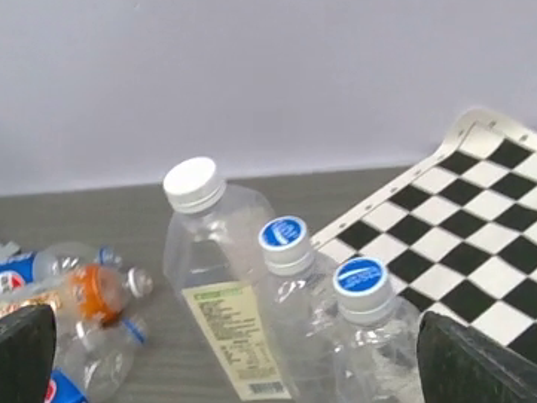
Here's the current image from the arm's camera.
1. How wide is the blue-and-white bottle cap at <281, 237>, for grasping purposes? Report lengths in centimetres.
2.8 cm.
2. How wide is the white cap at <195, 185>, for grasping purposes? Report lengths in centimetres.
3.7 cm.
